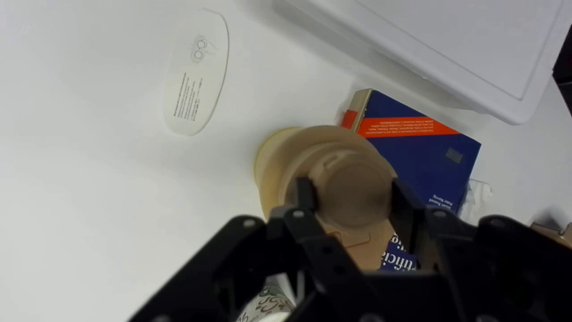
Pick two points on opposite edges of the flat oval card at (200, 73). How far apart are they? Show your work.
True size ≈ 6.7 cm
Edge pixels: (168, 65), (224, 80)
Size in pixels = √((224 - 168)² + (80 - 65)²) = 58 px
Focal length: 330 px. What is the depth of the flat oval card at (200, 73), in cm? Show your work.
Distance from the camera = focal length × true size / size in pixels = 330 × 6.7 / 58 = 38.1 cm
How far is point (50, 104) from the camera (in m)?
0.37
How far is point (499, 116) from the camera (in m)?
0.36
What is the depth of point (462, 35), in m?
0.34
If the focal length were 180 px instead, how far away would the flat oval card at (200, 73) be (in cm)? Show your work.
Distance from the camera = focal length × true size / size in pixels = 180 × 6.7 / 58 = 20.8 cm
